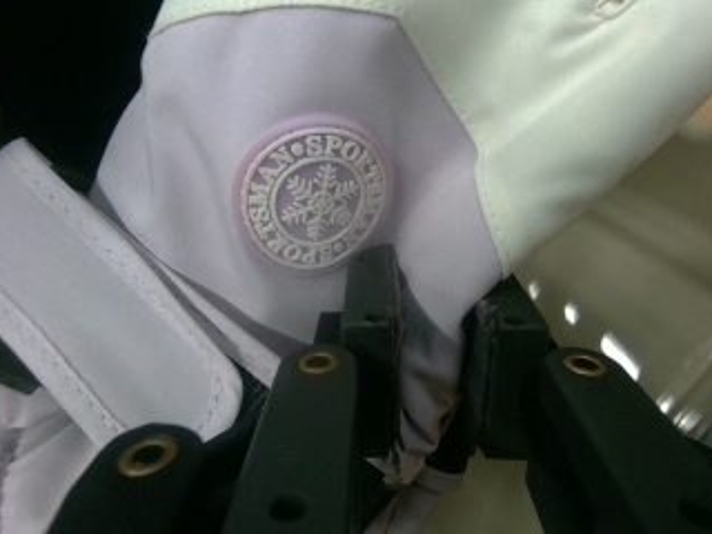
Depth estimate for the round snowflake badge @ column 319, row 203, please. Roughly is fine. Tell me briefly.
From the lens, the round snowflake badge @ column 319, row 203 is about 9 centimetres away.
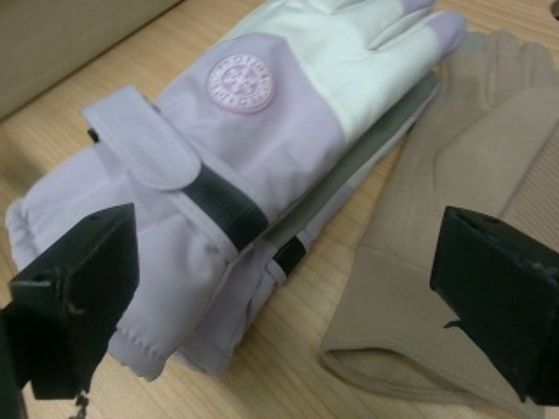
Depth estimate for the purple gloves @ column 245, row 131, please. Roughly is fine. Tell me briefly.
From the lens, the purple gloves @ column 245, row 131 is about 15 centimetres away.
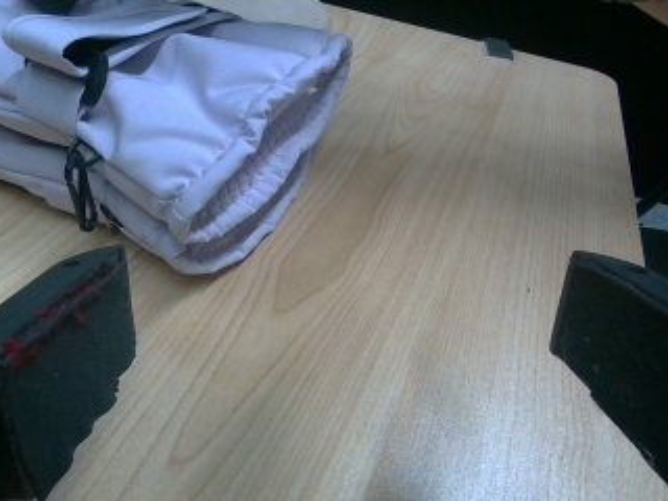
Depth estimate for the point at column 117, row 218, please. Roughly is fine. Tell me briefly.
From the lens, the point at column 117, row 218 is about 15 centimetres away.
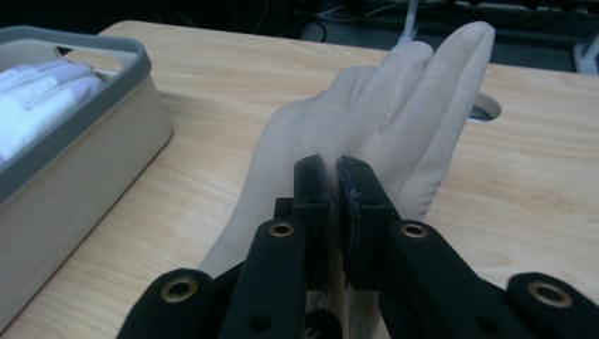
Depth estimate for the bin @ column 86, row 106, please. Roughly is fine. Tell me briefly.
From the lens, the bin @ column 86, row 106 is about 21 centimetres away.
